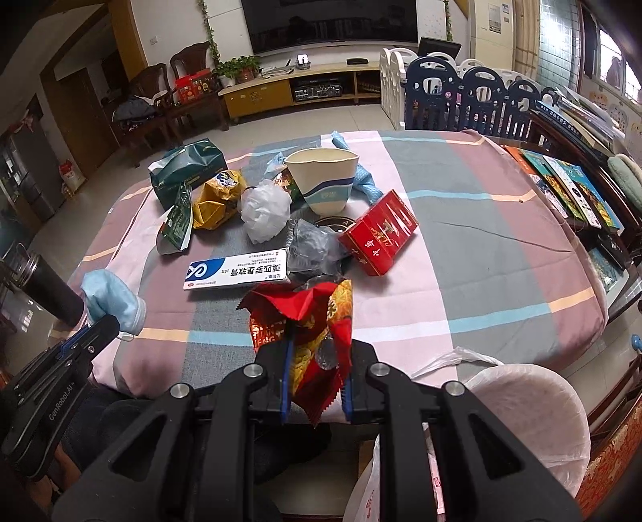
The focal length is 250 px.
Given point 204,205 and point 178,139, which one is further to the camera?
point 178,139

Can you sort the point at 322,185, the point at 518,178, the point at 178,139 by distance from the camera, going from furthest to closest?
1. the point at 178,139
2. the point at 518,178
3. the point at 322,185

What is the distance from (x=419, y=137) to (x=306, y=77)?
1934 mm

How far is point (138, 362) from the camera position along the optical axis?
234 millimetres

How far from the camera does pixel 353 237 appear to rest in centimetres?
23.7

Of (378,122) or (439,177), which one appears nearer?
(439,177)

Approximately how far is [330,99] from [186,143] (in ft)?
4.95

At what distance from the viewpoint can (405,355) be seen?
21.3 centimetres

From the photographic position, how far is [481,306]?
0.748 ft

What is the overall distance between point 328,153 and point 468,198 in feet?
0.77

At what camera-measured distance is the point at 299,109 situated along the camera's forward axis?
2.06m

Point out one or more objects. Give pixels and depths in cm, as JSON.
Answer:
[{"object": "red carton", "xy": [379, 233], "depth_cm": 26.5}, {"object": "paper cup", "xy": [323, 181], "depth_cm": 31.1}, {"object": "yellow packet", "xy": [219, 199], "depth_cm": 34.0}, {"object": "checked tablecloth", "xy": [502, 257], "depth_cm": 25.9}, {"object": "dark bag", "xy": [311, 245], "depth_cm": 25.7}, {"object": "crumpled white bag", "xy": [267, 211], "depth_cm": 28.9}]

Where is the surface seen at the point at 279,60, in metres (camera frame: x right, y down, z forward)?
(-0.392, -2.052, 1.899)

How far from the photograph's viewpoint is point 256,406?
63 millimetres

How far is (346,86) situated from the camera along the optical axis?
1.87 metres

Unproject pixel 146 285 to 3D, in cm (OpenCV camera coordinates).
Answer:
(-26.4, 3.8, 31.2)

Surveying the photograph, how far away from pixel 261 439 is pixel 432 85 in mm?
1722

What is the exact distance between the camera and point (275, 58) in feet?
6.13
